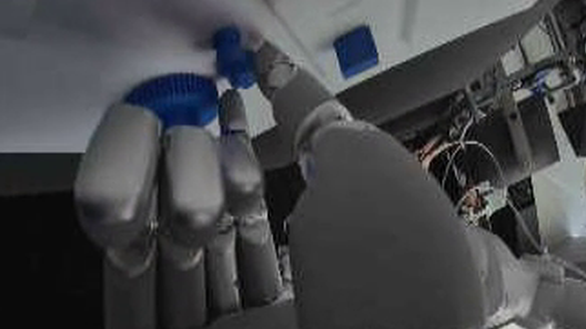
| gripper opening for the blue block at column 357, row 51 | 2 centimeters |
